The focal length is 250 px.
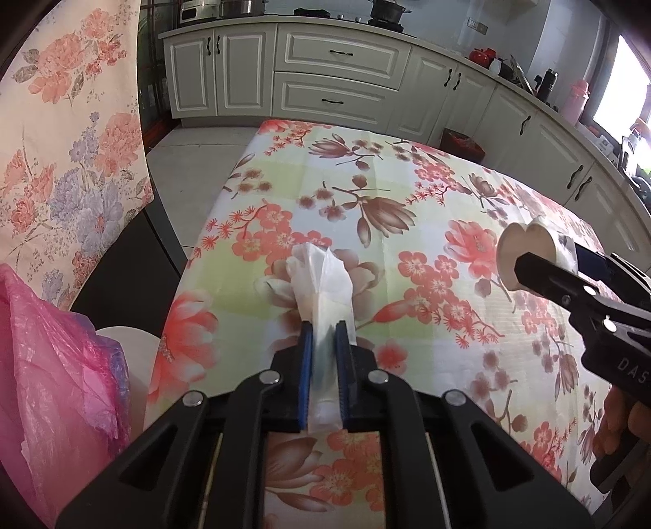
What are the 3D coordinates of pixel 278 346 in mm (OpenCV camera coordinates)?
(-28, 48, 148)

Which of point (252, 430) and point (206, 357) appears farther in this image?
point (206, 357)

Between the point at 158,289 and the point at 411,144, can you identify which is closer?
the point at 411,144

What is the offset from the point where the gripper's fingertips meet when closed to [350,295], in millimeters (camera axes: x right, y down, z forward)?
(15, -20, 8)

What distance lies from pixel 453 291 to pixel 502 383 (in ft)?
0.292

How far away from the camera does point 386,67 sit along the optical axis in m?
1.052

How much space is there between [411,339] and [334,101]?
1.536 meters

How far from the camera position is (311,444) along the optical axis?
118 millimetres

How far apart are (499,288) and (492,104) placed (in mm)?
1606

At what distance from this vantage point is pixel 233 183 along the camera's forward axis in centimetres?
22.0

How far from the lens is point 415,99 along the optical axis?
1193mm

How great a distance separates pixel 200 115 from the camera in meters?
1.341

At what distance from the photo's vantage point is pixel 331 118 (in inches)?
54.10

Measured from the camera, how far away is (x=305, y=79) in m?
1.162

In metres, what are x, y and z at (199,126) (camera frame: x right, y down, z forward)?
(-0.892, -1.014, 1.429)

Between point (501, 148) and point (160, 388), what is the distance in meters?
1.632

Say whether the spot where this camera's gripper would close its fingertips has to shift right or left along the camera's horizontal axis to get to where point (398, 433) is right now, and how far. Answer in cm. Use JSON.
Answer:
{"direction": "right", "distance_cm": 1.9}

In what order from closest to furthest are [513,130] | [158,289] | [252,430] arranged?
[252,430], [158,289], [513,130]

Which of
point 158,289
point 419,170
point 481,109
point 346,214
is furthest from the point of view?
point 481,109

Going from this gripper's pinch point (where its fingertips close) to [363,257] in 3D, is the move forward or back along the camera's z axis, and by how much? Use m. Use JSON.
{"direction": "forward", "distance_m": 0.063}

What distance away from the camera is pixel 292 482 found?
103 millimetres

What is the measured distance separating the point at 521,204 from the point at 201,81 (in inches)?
68.86

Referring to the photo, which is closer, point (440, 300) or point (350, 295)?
point (350, 295)

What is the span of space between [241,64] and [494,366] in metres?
1.688

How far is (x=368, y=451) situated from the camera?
0.386ft

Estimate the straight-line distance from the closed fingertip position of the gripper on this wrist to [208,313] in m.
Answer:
0.079

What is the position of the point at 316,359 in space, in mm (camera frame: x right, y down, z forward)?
(-4, 43, 112)
